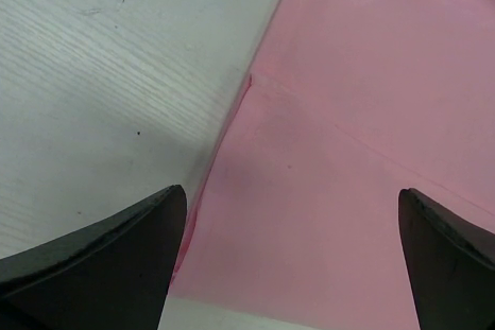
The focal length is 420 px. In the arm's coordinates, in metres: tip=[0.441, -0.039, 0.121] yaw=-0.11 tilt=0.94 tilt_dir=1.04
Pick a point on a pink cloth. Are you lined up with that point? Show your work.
Pink cloth: pixel (421, 65)
Where the gripper would land if lowered vertically: (212, 167)
Gap right in the picture ≈ 0.152 m
Gap up in the picture ≈ 0.069 m
Picture right, in the arm's axes = (cos(yaw), sin(yaw)) = (cos(-0.11), sin(-0.11)) = (0.994, -0.110)
Picture up, in the arm's axes = (-sin(yaw), cos(yaw)) = (0.110, 0.994)
Move = gap right × picture right + gap up × picture up = 0.152 × (0.994, -0.110) + 0.069 × (0.110, 0.994) = (0.159, 0.052) m
Target = tip + move = (0.441, -0.039) + (0.159, 0.052) = (0.600, 0.013) m
Distance to move = √(0.159² + 0.052²) = 0.167 m
Lined up (within 0.02 m)? 0.167 ≥ 0.02, so no
